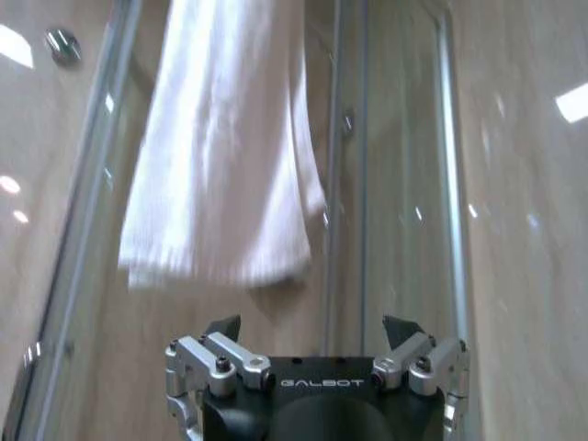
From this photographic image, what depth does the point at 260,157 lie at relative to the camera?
1.477 feet

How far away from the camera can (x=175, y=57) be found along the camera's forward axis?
43.8 centimetres

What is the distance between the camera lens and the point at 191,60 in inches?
17.21

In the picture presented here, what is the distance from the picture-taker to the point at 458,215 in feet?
2.12

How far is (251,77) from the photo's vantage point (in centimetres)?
45.0

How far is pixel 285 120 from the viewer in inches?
18.77

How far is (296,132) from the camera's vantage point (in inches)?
19.00

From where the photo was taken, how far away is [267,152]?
0.46m

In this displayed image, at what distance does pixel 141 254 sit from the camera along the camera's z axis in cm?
34.8
